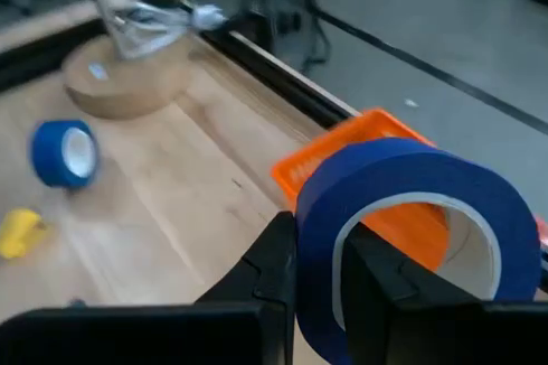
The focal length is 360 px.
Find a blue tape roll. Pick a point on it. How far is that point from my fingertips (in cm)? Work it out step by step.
Where the fingertips would meet: pixel (320, 226), depth ≈ 10.9 cm
Blue tape roll: pixel (64, 147), depth ≈ 30.7 cm
Ahead = object depth - fingertip depth = 30.7 - 10.9 = 19.8 cm
Right of the fingertips ≈ -19.8 cm
Down from the fingertips ≈ -3.3 cm
Distance = √(ahead² + right² + down²) = √(19.8² + (-19.8)² + (-3.3)²) = 28.2 cm
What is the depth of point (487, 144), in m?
1.46
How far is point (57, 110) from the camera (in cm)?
42.2
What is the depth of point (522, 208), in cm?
8.8
